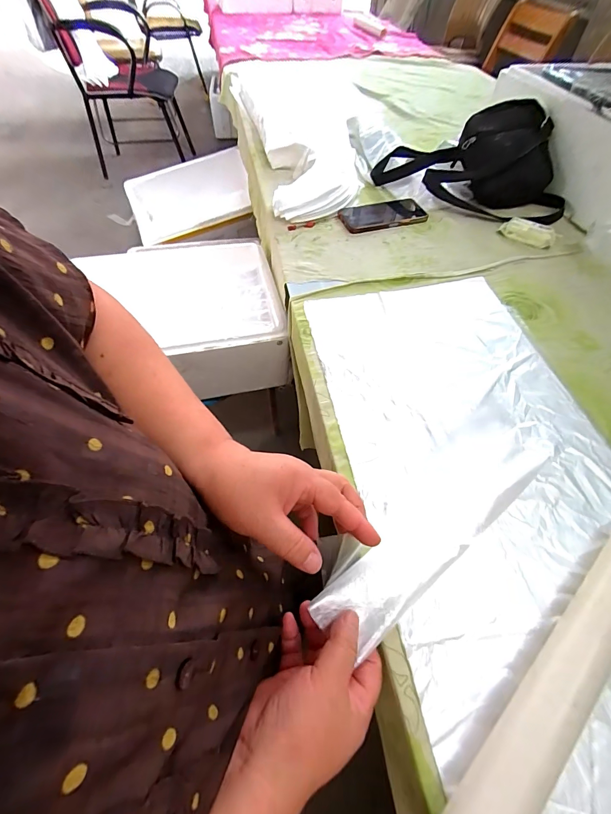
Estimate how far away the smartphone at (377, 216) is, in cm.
70.1
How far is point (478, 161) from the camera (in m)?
0.646
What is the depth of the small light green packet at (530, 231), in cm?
64.7
